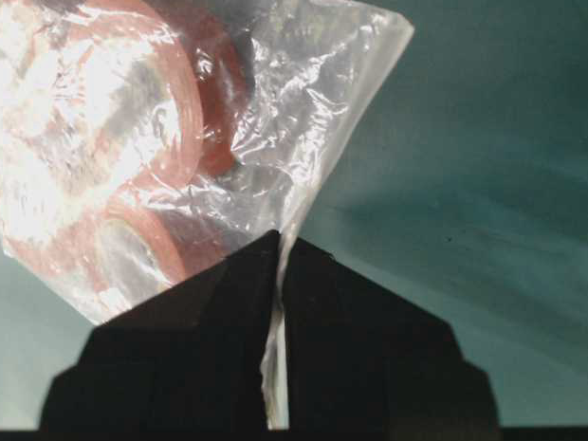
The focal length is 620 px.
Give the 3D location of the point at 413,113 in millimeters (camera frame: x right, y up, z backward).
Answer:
(27, 24, -139)

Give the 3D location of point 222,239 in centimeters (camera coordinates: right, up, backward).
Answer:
(-2.1, -0.6, -18.0)

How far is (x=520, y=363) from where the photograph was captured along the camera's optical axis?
0.470 ft

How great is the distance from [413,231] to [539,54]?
4.9cm

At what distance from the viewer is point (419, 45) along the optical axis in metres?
0.13

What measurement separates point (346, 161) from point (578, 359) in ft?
0.23

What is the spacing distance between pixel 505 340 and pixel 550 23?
0.232ft

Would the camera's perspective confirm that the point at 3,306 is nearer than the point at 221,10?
No

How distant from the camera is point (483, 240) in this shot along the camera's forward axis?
0.457 ft

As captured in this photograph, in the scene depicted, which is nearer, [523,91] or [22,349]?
[523,91]

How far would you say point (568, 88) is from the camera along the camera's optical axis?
118 millimetres

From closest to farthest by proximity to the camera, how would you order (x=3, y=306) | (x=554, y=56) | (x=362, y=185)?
1. (x=554, y=56)
2. (x=362, y=185)
3. (x=3, y=306)

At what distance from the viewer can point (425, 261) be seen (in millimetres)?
150

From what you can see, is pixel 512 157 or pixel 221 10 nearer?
pixel 512 157

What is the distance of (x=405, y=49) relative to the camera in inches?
5.91

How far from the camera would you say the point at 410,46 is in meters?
0.15

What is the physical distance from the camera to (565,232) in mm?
127

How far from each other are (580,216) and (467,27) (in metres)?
0.04

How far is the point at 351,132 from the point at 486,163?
0.135 ft

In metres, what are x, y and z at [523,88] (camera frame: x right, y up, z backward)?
(0.045, 0.026, -0.123)

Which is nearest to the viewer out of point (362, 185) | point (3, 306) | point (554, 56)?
point (554, 56)

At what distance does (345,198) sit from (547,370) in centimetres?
6.2

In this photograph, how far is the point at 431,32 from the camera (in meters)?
0.13
